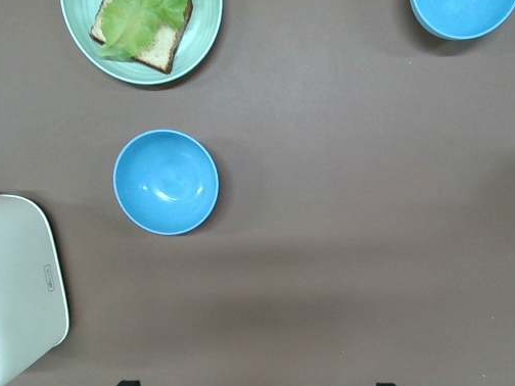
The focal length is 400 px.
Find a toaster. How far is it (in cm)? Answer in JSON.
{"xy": [10, 297], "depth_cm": 46.2}
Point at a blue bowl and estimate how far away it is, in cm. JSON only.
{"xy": [165, 173], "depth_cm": 54.5}
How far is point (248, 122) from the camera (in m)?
0.540
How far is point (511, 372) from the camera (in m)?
0.625
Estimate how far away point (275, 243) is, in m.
0.577
